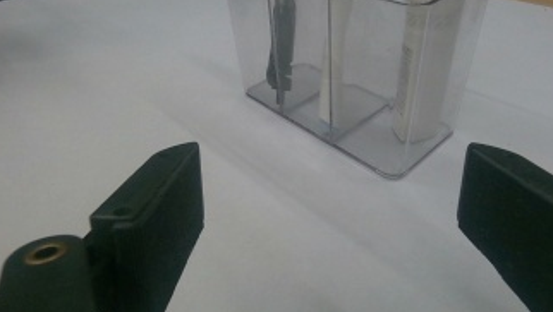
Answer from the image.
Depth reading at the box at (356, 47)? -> Around 15.3 cm.
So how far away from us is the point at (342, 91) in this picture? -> I'd say 17.4 cm.
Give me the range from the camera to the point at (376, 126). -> I'd estimate 16.8 cm.
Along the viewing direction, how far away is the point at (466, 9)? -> Around 14.4 cm.
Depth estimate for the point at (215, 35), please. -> Roughly 33.9 cm.
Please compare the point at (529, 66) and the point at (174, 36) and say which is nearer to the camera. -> the point at (529, 66)
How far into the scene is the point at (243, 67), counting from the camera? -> The camera is 23.7 cm from the point at (243, 67).
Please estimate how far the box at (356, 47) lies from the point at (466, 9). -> About 4.5 cm.
